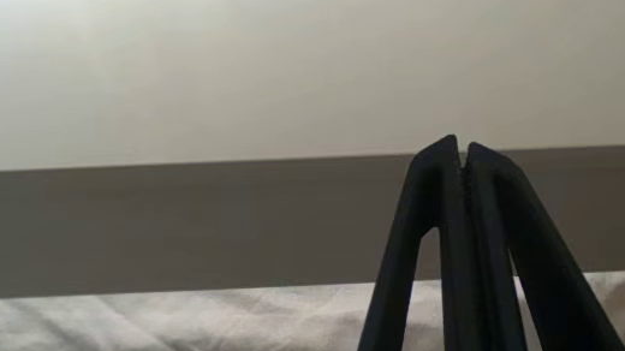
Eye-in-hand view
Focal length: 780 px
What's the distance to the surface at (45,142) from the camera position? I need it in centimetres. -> About 41.7 centimeters.
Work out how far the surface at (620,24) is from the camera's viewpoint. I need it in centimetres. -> About 45.8 centimeters.
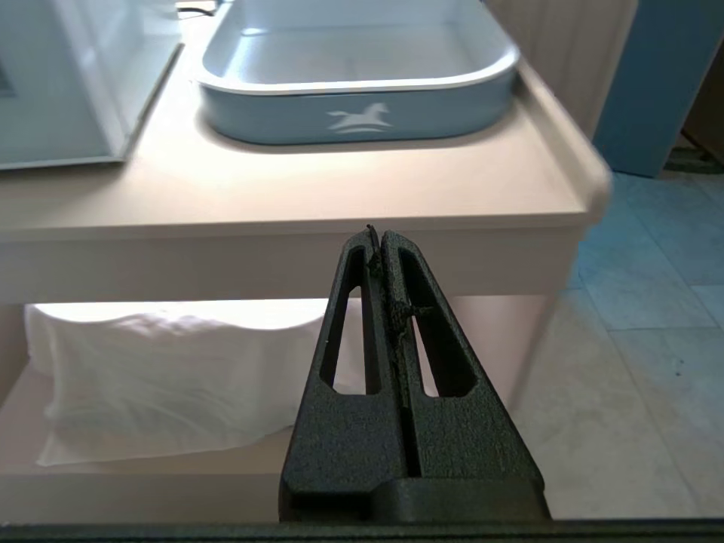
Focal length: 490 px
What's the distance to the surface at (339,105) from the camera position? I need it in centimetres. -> About 46.5 centimeters.
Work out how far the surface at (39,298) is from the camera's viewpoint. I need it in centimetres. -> About 46.0 centimeters.
